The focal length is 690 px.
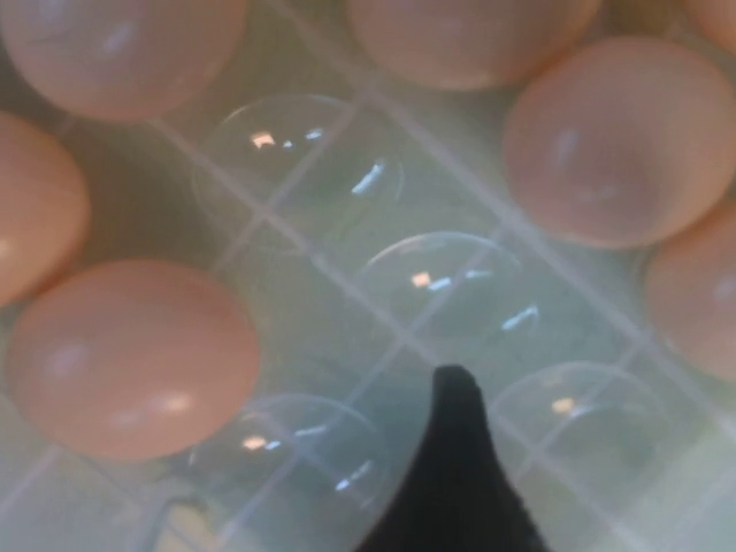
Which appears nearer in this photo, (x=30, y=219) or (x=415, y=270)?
(x=30, y=219)

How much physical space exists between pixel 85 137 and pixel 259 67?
0.144 feet

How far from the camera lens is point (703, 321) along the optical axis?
0.155 m

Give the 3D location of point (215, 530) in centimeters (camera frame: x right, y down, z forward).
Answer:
(-3.8, 6.6, 18.7)

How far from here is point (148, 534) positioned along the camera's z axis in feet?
0.612

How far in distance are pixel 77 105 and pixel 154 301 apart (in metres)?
0.041

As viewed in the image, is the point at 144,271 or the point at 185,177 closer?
the point at 144,271

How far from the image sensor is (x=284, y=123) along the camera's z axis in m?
0.167

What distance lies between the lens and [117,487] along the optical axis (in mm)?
184

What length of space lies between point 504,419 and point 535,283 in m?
0.091

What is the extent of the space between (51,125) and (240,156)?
0.143 feet

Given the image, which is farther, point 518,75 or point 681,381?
point 681,381

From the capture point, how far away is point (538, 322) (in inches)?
7.12

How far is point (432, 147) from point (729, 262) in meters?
0.071

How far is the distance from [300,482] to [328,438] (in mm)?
14

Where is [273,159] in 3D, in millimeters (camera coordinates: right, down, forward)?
(-21, -30, 168)

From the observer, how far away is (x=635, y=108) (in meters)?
0.135

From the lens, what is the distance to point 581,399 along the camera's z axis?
0.186 m

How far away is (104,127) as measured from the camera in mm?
164

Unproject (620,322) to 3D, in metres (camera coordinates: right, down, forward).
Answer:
(0.068, 0.010, 0.182)

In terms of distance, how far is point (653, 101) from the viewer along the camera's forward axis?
13.5 centimetres
